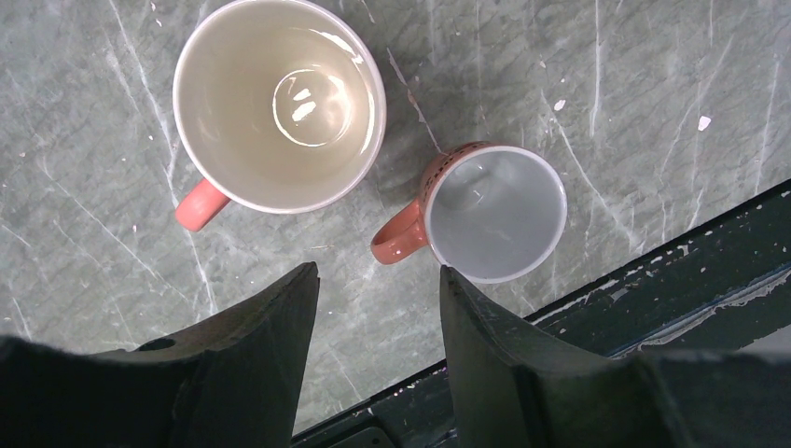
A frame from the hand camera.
Tell me whether the smaller mug seen at [484, 214] is left or right of the end effector.
=> right
From the fingertips, how far forward (along the gripper axis) is the smaller mug seen at [484, 214]?
=> 9.6 centimetres
